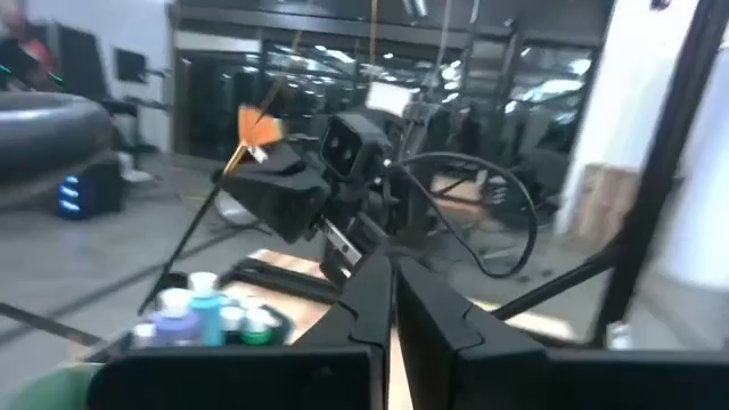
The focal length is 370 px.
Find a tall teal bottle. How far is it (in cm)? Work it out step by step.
Location: (206, 303)
Edges: (193, 310), (220, 308)
Size in pixels = sqrt((220 - 193)^2 + (310 - 308)^2) = 27 px
Physical size: about 3.4 cm
Depth = focal length * physical size / size in pixels = 370 * 3.4 / 27 = 46.6 cm
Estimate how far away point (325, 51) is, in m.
4.19
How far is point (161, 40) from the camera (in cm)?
448.7
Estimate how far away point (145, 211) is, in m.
3.65
